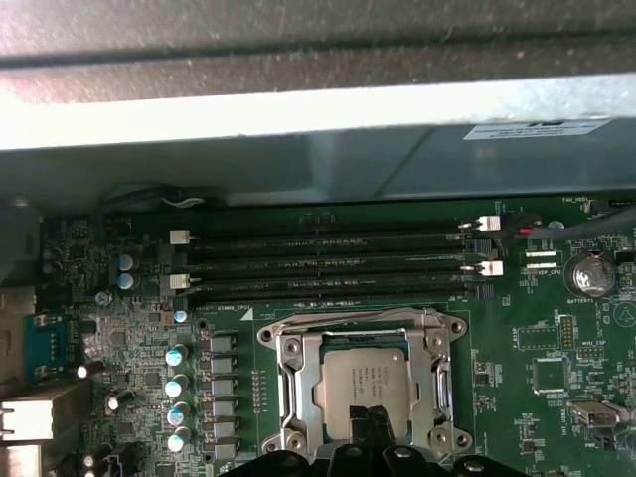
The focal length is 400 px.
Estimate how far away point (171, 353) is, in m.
0.188
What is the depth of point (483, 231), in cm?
18.3
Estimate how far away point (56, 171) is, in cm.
12.1
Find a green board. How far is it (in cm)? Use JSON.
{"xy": [542, 347], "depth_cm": 19.4}
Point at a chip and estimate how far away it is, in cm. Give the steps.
Location: (361, 377)
Edge pixels: (314, 395), (408, 392)
Apparent size = √((408 - 314)² + (395 - 392)²) = 94 px
Physical size ≈ 4.5 cm
Depth = focal length · physical size / apparent size = 400 · 4.5 / 94 = 19.1 cm
